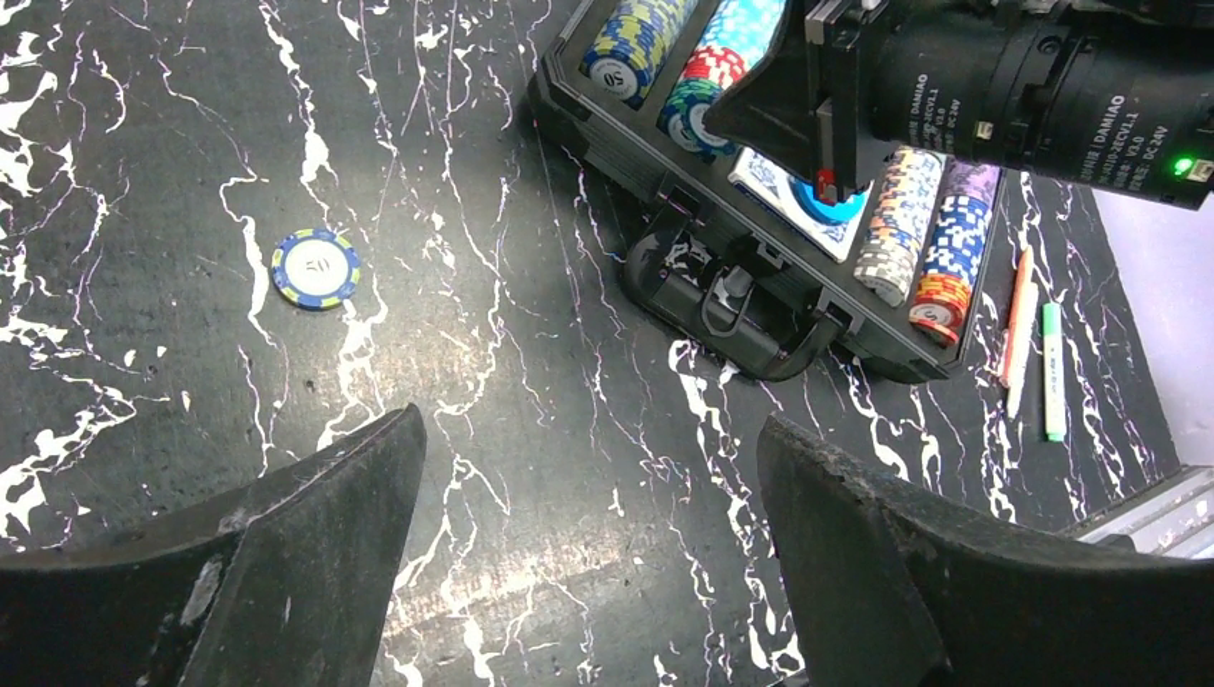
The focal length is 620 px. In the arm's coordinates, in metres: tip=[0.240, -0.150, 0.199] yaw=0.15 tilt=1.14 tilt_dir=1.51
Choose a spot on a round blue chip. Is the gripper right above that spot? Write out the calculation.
Round blue chip: at (314, 264)
Spot straight below the gripper: (437, 456)
Gap right in the image ≈ -0.066 m
Gap up in the image ≈ 0.091 m
Image right, in the arm's axes = (cos(yaw), sin(yaw)) = (cos(0.15), sin(0.15)) = (0.989, 0.149)
Image up, in the arm's axes = (-sin(yaw), cos(yaw)) = (-0.149, 0.989)
Move = gap right × image right + gap up × image up = -0.066 × (0.989, 0.149) + 0.091 × (-0.149, 0.989) = (-0.079, 0.080) m
New position = tip + move = (0.240, -0.150) + (-0.079, 0.080) = (0.161, -0.070) m
Distance to move = √((-0.079)² + 0.080²) = 0.112 m
Lined up (within 0.02 m)? 0.112 ≥ 0.02, so no
